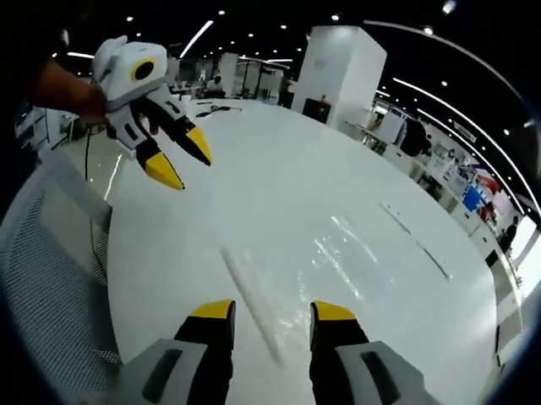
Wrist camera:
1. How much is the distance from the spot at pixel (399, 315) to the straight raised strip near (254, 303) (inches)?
8.7in
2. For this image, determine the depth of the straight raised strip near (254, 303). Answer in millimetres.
183mm
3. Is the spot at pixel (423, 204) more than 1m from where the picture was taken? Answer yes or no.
No
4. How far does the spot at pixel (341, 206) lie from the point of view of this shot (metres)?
0.365m
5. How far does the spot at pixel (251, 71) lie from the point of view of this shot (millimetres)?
4155mm
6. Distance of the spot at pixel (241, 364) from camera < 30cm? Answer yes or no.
Yes
